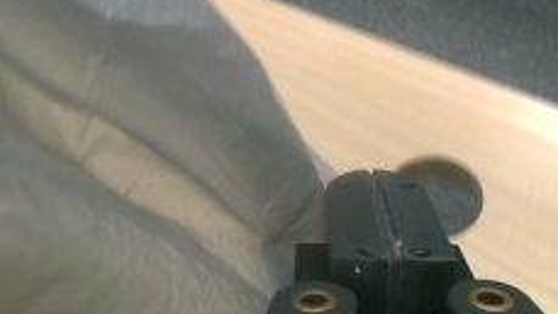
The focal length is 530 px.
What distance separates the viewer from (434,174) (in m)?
0.278

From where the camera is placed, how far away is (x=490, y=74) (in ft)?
3.674

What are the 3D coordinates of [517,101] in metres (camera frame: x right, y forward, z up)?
(0.134, 0.287, 0.031)

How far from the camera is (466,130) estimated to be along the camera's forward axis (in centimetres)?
28.3

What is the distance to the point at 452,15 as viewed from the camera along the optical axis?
124.5 centimetres

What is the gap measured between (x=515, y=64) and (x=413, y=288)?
1.179 metres

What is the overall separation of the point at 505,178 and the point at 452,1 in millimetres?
1128

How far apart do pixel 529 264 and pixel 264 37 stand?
0.223 metres

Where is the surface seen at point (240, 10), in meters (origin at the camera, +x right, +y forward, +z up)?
(-0.027, 0.387, 0.104)

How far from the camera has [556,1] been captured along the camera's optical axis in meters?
1.209

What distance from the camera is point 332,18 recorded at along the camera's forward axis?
1.317 meters

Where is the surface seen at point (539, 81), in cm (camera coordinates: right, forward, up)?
(55.3, 108.6, 16.0)

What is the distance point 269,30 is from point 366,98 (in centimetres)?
9.6

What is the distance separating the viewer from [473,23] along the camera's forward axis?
1.217 metres

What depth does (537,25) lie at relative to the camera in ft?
3.859

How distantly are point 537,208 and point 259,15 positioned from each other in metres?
0.228

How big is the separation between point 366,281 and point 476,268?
0.588 ft

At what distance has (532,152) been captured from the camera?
266 mm
